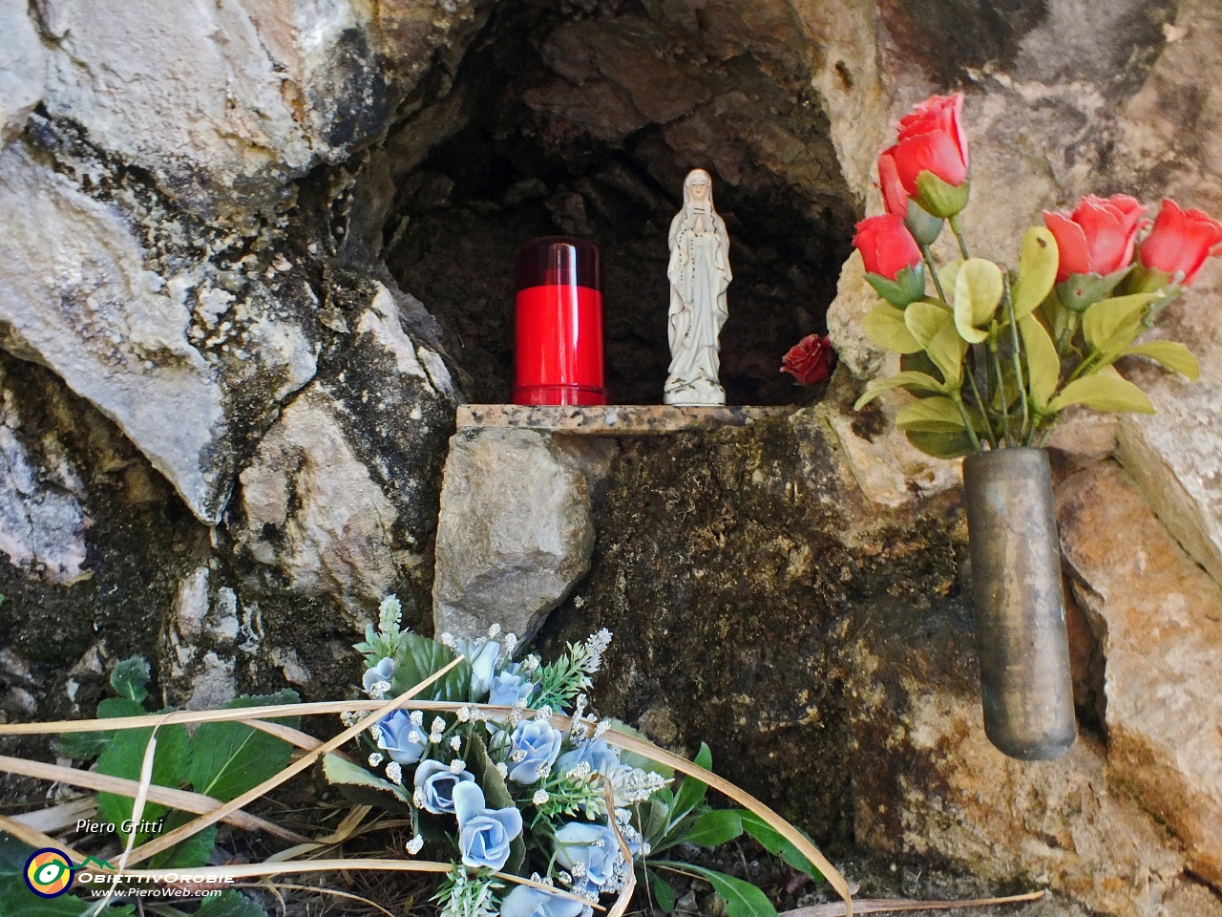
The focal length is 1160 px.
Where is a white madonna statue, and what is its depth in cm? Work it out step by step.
Position in the image: (697, 296)
Endpoints: (694, 404), (702, 169)
Apparent span = sqrt((702 - 694)^2 + (404 - 169)^2) = 235 px
Actual span ≈ 18.1 cm
Distance from the camera = focal length * actual span / apparent span = 1160 * 18.1 / 235 = 89.3 cm
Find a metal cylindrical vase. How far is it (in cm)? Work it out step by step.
Position in the image: (1020, 603)
Endpoints: (1004, 449), (1034, 759)
Apparent span = sqrt((1034 - 1004)^2 + (759 - 449)^2) = 311 px
Actual span ≈ 17.6 cm
Distance from the camera = focal length * actual span / apparent span = 1160 * 17.6 / 311 = 65.6 cm
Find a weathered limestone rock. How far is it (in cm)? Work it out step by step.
Position in the image: (514, 527)
Endpoints: (470, 634), (550, 437)
Apparent span = sqrt((550 - 470)^2 + (634 - 437)^2) = 213 px
Actual span ≈ 15.7 cm
Distance from the camera = focal length * actual span / apparent span = 1160 * 15.7 / 213 = 85.5 cm
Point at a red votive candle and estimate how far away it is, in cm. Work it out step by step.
Position in the image: (558, 323)
Endpoints: (558, 236), (559, 404)
Apparent span = sqrt((559 - 558)^2 + (404 - 236)^2) = 168 px
Actual span ≈ 13.2 cm
Distance from the camera = focal length * actual span / apparent span = 1160 * 13.2 / 168 = 91.1 cm
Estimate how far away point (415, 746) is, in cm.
70.5
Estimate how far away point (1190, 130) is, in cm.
73.2
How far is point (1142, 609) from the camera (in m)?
0.720
